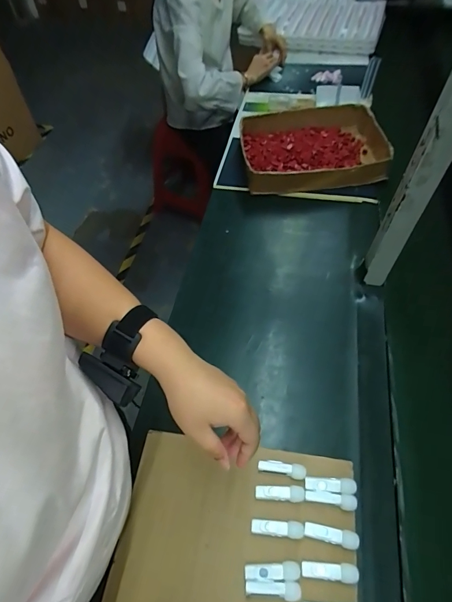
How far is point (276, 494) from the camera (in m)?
0.482
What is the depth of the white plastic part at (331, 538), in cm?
45.5
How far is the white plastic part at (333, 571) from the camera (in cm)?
43.4
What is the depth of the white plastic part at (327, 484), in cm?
48.5
